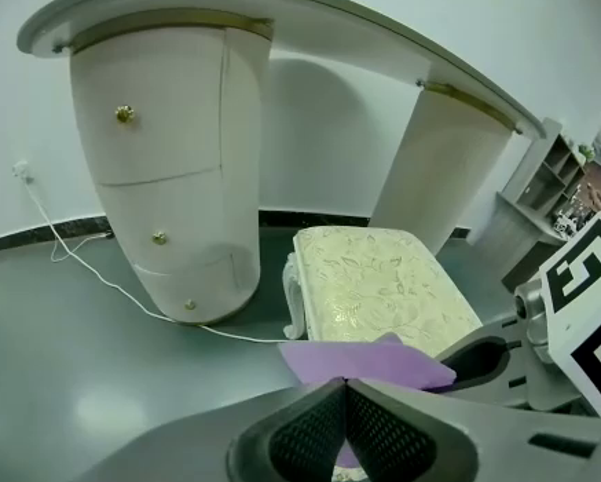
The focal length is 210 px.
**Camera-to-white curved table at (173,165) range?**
32.6 cm

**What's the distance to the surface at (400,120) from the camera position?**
78.7 cm

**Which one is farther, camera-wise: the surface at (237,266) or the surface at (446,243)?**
the surface at (446,243)

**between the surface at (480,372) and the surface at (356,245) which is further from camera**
the surface at (356,245)

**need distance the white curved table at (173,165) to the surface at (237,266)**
30.9 cm

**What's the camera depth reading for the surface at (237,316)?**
65.7 cm

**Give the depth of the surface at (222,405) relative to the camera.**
44.9 cm

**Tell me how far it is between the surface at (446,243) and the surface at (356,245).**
125.5 cm

